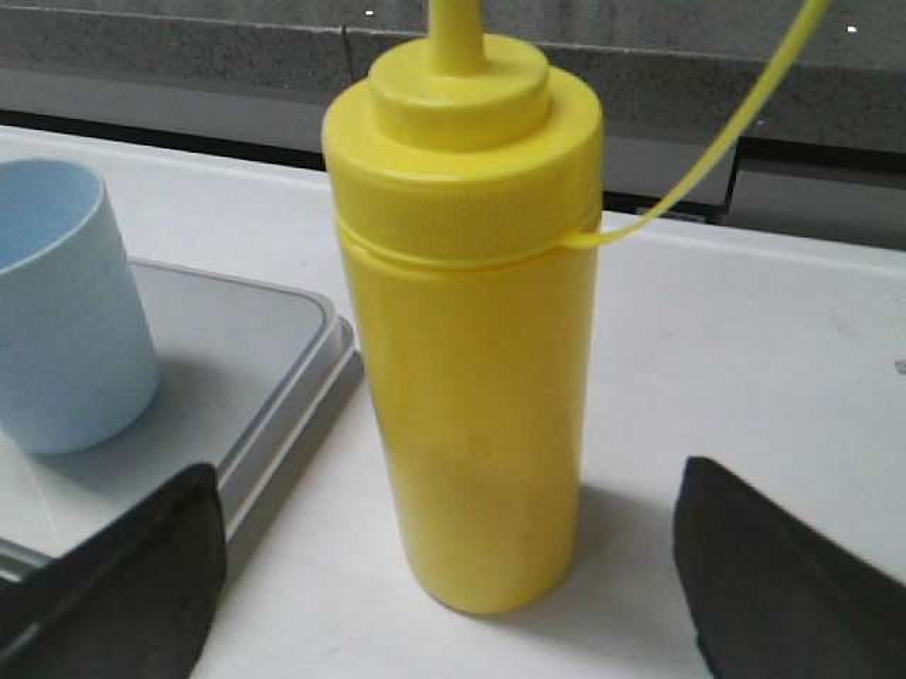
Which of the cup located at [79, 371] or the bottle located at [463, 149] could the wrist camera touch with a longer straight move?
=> the cup
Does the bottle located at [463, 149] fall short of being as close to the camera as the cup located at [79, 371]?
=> no
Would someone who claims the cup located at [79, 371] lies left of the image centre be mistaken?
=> no
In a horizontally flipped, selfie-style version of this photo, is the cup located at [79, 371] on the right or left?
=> right
